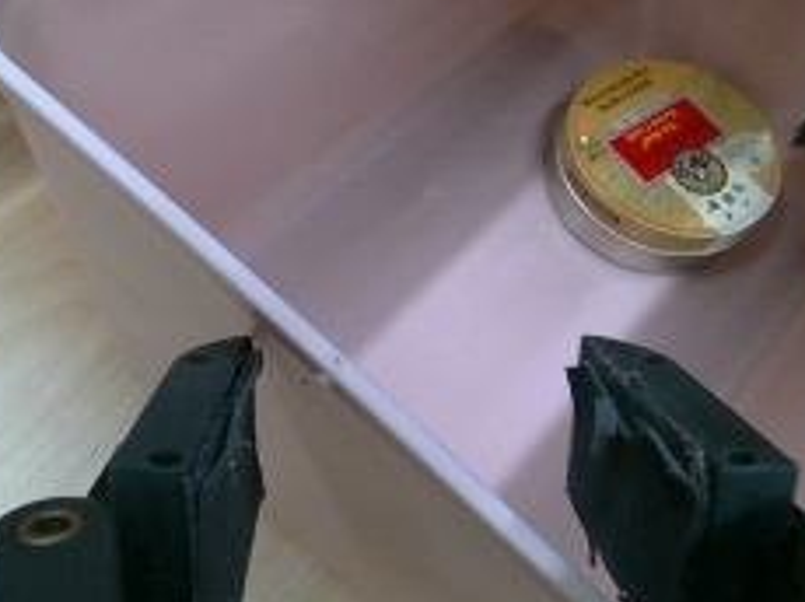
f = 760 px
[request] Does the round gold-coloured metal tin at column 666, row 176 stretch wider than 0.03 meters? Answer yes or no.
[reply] yes
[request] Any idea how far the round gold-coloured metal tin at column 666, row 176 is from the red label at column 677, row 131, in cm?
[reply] roughly 1.8 centimeters
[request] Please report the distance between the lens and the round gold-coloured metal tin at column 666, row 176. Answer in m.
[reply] roughly 0.232 meters
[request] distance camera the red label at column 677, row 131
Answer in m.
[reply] roughly 0.238 meters
